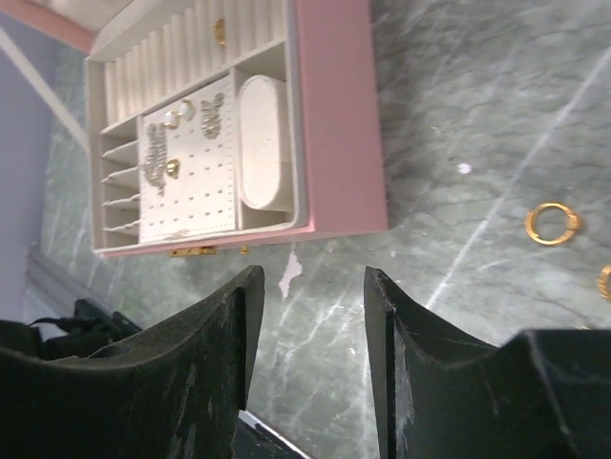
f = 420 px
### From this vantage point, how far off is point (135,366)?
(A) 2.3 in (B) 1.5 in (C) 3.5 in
A

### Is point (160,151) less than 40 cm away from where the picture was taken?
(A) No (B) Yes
B

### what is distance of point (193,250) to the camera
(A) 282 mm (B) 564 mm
A

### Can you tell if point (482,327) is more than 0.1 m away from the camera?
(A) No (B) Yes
B

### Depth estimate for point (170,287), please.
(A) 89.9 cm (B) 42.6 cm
B

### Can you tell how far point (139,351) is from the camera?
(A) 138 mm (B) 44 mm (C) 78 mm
C

